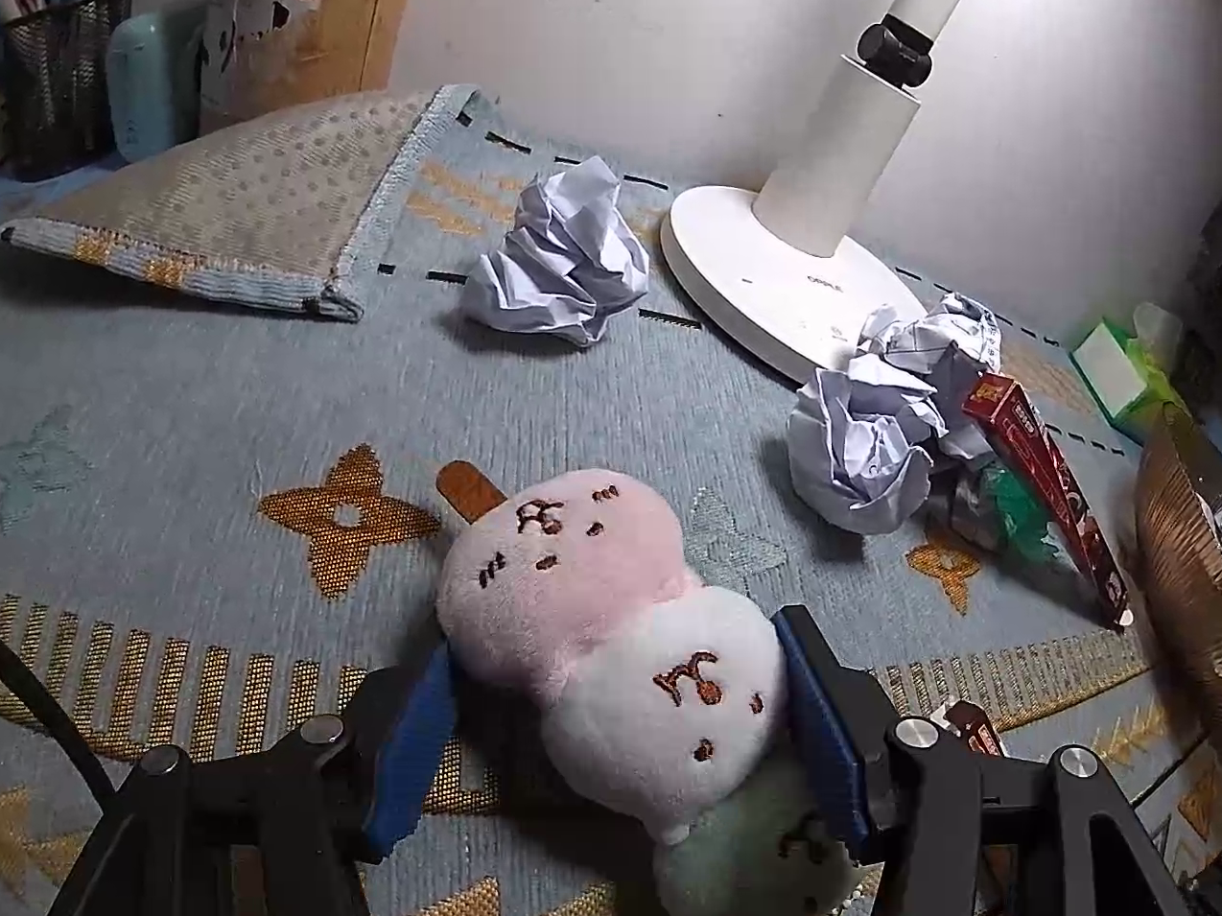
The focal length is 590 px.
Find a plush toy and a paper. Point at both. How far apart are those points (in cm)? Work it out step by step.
Plush toy: at (572, 599), depth ≈ 10.0 cm
Paper: at (572, 262), depth ≈ 17.6 cm
Difference across the image ≈ 8.6 cm
Depth difference = 17.6 − 10.0 = 7.6 cm
Total distance = √(difference across the image² + depth difference²) = √(8.6² + 7.6²) = 11.5 cm
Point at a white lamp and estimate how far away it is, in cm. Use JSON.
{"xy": [774, 266], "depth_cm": 25.4}
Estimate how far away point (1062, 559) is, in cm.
22.8
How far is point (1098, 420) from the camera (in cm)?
37.2
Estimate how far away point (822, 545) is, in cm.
18.0
